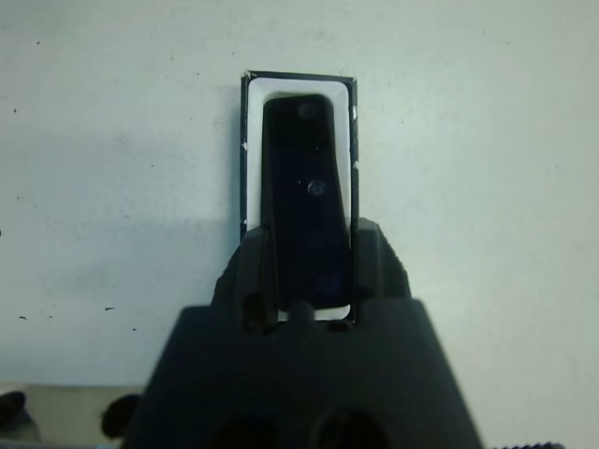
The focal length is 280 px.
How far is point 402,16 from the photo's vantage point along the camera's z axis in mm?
146

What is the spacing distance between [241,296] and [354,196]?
6.6 cm

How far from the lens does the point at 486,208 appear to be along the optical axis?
0.150 m

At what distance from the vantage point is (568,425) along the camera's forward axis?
0.513ft

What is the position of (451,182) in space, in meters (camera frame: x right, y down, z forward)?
(0.076, -0.031, 0.148)

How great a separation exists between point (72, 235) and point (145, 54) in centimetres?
9.1

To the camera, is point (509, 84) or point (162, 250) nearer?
point (162, 250)

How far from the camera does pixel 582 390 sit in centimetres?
15.8

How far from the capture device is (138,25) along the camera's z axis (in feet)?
0.424

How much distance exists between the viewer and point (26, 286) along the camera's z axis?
122 mm

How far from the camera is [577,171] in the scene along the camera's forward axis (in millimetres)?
158

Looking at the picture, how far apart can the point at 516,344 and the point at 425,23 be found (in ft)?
0.595

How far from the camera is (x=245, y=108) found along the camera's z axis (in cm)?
11.3

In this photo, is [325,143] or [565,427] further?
[565,427]

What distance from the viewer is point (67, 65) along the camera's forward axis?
0.125 m

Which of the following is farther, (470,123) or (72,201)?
(470,123)

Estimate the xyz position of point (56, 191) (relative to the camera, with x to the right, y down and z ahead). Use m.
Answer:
(-0.115, -0.022, 0.124)

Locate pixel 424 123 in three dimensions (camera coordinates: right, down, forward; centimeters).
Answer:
(6.1, -6.2, 14.6)

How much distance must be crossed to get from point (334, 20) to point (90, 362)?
8.02 inches

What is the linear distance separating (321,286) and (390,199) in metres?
0.067

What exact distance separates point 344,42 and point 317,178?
0.275 ft
